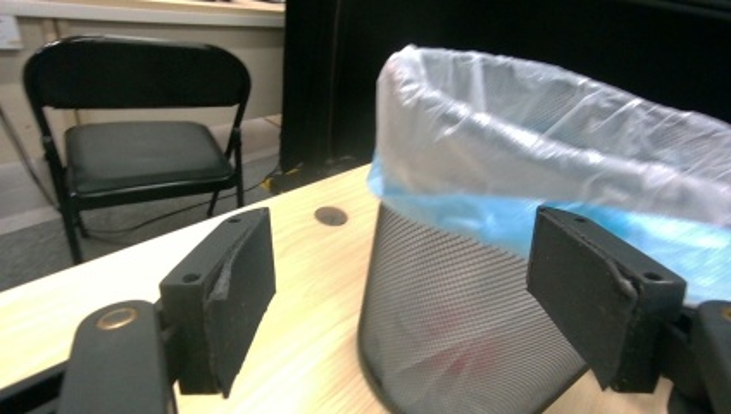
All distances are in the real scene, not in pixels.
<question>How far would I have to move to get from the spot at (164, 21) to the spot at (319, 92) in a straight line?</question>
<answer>That's roughly 623mm.</answer>
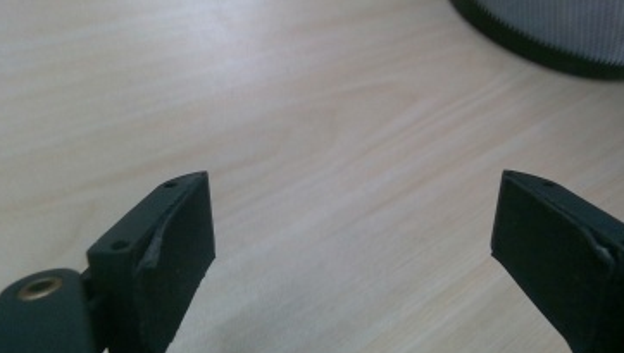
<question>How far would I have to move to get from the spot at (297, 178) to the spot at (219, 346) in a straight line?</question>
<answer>That's roughly 80mm.</answer>
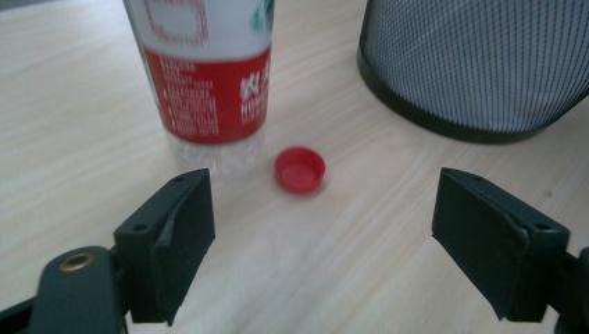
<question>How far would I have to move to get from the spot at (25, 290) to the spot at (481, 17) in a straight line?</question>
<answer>That's roughly 285mm.</answer>
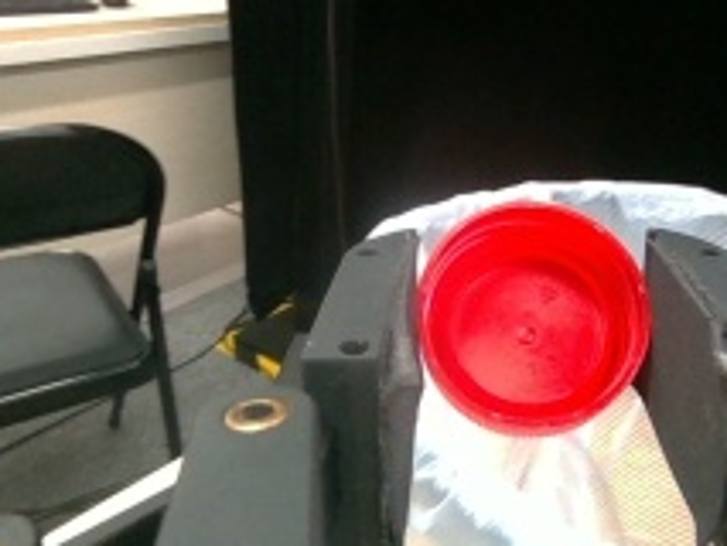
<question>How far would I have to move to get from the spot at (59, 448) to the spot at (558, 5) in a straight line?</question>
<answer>That's roughly 1303mm.</answer>
